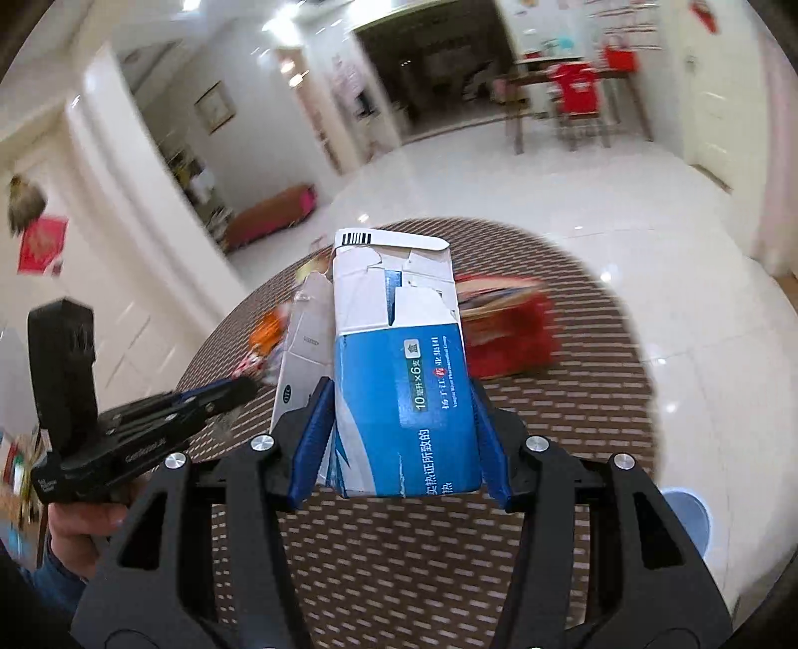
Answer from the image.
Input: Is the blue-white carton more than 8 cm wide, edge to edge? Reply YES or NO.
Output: NO
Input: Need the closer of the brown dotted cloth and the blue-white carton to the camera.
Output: the blue-white carton
